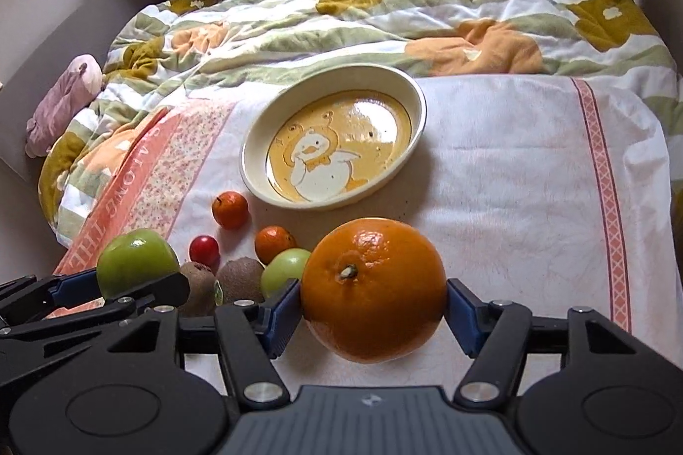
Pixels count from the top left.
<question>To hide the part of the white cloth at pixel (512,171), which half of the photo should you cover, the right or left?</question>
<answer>right</answer>
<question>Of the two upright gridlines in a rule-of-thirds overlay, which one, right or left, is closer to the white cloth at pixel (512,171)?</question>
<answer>right</answer>
